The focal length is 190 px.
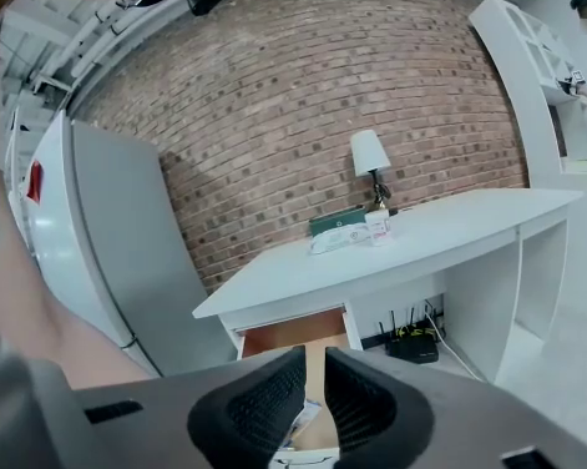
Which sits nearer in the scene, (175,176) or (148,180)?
(148,180)

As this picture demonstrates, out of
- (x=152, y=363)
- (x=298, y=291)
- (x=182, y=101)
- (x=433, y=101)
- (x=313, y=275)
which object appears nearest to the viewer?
(x=298, y=291)

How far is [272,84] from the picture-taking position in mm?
884

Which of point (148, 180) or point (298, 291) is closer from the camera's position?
point (298, 291)

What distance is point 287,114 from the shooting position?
903 millimetres

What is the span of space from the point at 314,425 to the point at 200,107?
1450 mm

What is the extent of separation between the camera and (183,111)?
95.3 cm

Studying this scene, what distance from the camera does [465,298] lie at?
0.63 m

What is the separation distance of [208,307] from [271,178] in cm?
71.6

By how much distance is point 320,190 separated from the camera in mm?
945

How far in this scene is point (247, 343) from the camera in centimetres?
48.7

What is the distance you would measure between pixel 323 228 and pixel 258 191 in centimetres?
40.7

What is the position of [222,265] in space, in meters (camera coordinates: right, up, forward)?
(-0.418, -0.174, 1.069)

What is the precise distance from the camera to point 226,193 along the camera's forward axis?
999 millimetres

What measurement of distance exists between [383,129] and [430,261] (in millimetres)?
846

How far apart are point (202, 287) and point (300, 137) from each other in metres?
0.98

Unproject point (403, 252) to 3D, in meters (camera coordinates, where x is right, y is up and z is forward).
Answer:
(0.232, -0.036, 0.359)

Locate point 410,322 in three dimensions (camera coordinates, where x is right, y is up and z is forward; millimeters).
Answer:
(683, -510, 911)

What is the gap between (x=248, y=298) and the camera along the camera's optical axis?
40.5 cm

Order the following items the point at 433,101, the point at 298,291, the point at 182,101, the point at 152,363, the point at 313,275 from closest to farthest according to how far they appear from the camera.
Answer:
the point at 298,291 < the point at 313,275 < the point at 152,363 < the point at 433,101 < the point at 182,101

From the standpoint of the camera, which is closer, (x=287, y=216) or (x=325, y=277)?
(x=325, y=277)

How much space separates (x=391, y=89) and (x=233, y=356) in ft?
5.96

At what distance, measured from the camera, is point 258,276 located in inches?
21.73
